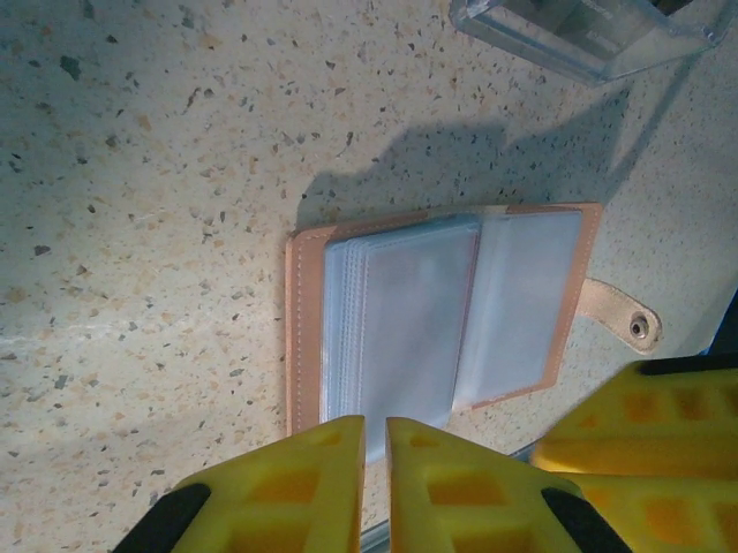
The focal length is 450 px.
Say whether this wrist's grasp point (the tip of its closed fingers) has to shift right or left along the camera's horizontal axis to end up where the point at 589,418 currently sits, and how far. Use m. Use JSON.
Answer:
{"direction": "right", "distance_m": 0.060}

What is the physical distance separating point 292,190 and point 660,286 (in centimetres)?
36.8

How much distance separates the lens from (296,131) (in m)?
0.128

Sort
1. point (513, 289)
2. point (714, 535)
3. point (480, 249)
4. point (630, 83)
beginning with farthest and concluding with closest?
point (630, 83)
point (513, 289)
point (480, 249)
point (714, 535)

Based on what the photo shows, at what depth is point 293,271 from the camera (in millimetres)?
138

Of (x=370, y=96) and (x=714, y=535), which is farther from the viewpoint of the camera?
(x=370, y=96)

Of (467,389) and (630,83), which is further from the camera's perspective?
(630,83)

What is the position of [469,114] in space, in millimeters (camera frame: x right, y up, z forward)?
(38, 61, 168)

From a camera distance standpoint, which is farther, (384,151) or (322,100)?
(384,151)

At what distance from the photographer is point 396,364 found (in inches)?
6.69

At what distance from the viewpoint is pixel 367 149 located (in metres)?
0.145

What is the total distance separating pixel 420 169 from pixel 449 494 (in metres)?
0.117

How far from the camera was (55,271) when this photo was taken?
0.103m

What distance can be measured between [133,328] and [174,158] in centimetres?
4.6

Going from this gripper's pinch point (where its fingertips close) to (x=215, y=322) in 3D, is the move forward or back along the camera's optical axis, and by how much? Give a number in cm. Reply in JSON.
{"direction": "forward", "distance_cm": 4.0}

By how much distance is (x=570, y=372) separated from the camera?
322 mm

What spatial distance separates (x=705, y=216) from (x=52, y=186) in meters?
0.469

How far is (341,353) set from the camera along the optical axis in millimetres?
155

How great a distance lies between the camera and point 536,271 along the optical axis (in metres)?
0.207

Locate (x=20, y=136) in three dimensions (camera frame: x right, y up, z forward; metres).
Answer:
(-0.071, 0.029, 0.091)

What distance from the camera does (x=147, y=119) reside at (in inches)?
4.08

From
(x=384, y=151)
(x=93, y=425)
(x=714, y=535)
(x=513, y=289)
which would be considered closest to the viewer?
(x=714, y=535)

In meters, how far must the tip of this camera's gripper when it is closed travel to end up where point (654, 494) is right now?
0.066

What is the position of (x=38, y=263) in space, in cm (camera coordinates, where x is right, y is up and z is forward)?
(-7.5, 0.3, 10.0)

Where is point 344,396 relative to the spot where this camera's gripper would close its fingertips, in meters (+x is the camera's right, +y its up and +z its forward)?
(-0.010, -0.010, 0.071)

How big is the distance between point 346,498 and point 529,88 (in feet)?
0.581
